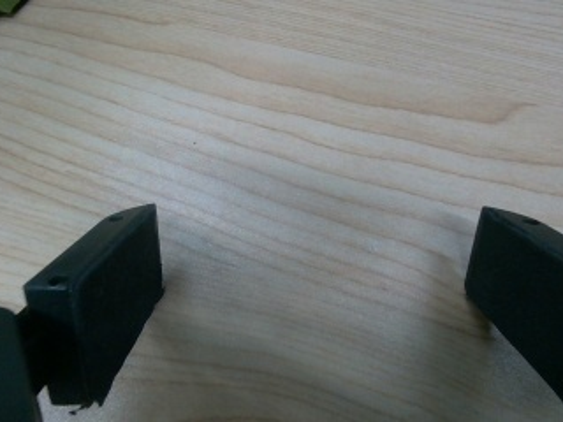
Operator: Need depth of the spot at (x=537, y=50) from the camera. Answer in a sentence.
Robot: The camera sees the spot at (x=537, y=50) at a depth of 14.3 centimeters.
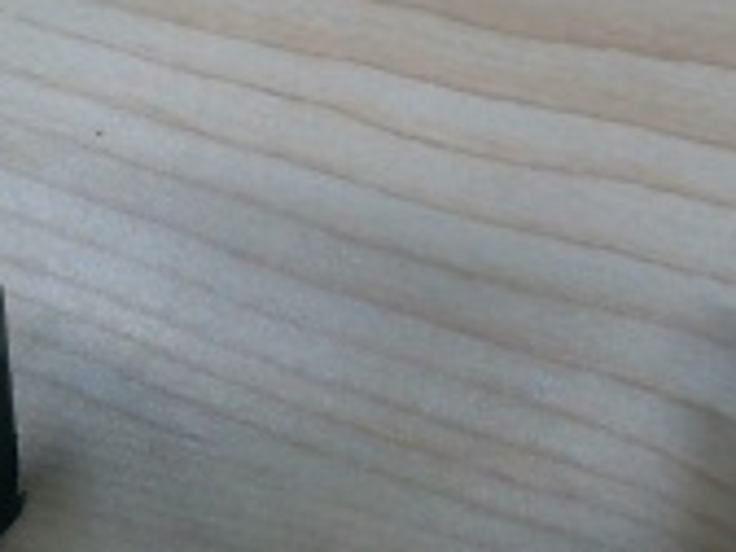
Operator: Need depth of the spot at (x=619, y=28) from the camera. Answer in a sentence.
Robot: The camera sees the spot at (x=619, y=28) at a depth of 13.4 centimeters.
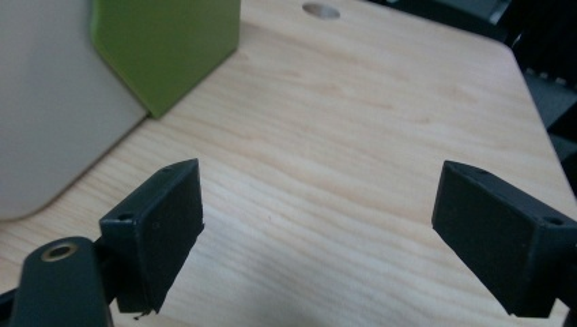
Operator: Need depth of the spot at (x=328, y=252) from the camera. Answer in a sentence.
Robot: The camera sees the spot at (x=328, y=252) at a depth of 15.1 centimeters.
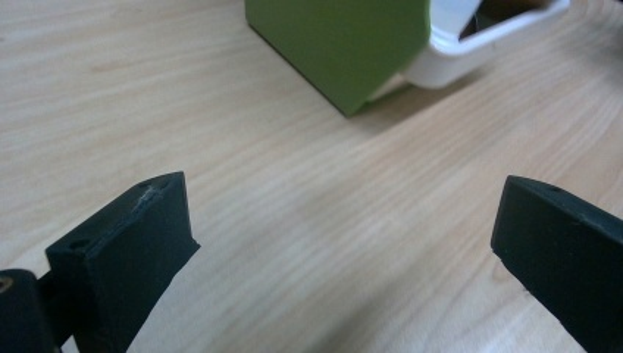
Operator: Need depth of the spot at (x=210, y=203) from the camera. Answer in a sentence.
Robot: The camera sees the spot at (x=210, y=203) at a depth of 14.7 centimeters.
